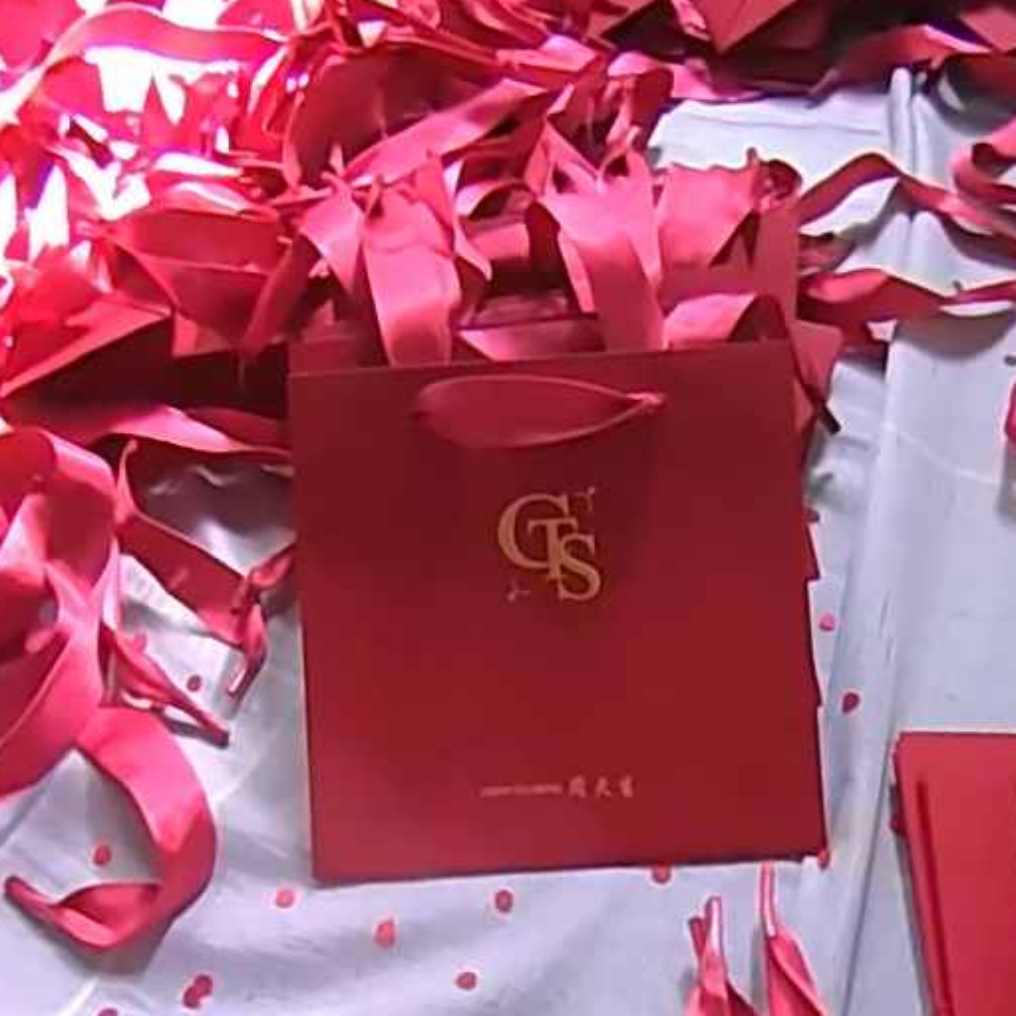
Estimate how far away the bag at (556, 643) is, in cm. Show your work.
Endpoints: (570, 355), (570, 869)
Real size ~ 14.0 cm
Size in the image = 869 - 355 = 514 px
Focal length ~ 1150 px
Distance = focal length * real size / size in the image = 1150 * 14.0 / 514 = 31.3 cm
